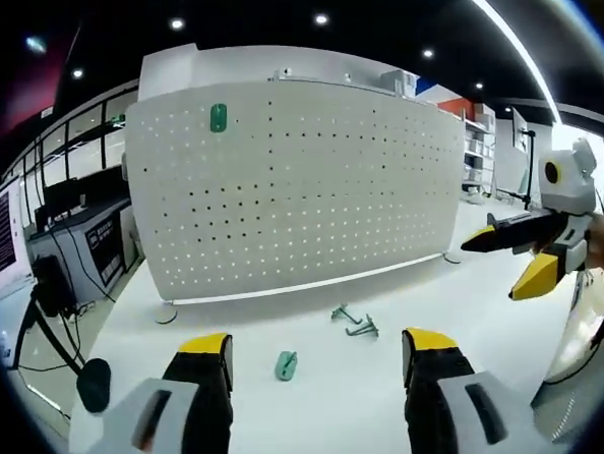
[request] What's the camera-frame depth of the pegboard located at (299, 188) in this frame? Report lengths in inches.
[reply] 13.6 in
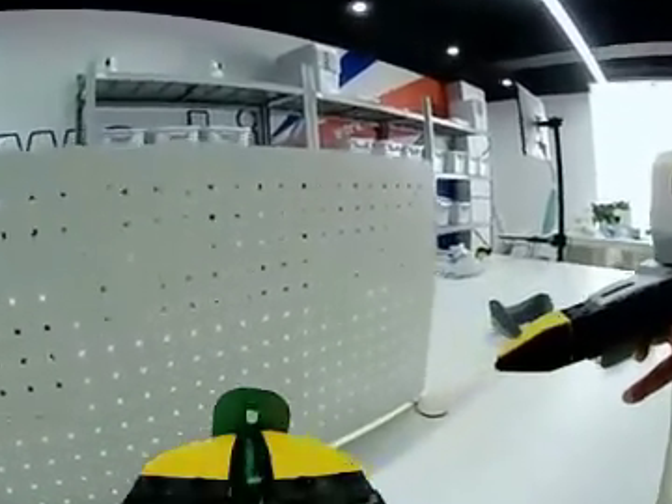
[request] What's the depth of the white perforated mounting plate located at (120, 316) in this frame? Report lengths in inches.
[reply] 11.3 in
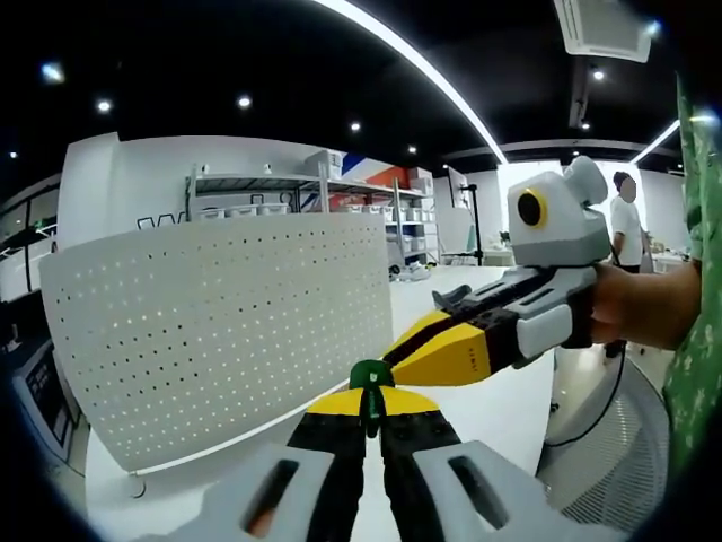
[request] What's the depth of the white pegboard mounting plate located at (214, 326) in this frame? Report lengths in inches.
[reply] 11.6 in
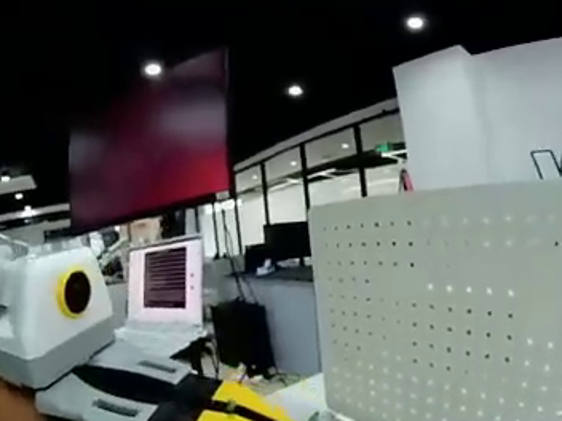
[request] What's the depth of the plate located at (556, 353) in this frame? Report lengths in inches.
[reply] 9.2 in
